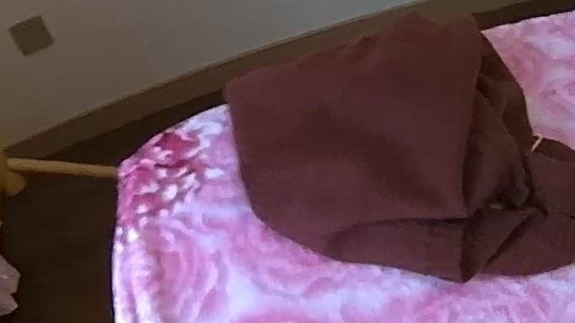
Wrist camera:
**Question:** The brown garment at pixel (386,150) would linger in the frame longest under a pan in which direction, right or left?
**Answer:** Right

**Question:** Turned upside down by a half turn, would the image show the wooden coat rack at pixel (2,172) in its left half?
**Answer:** No

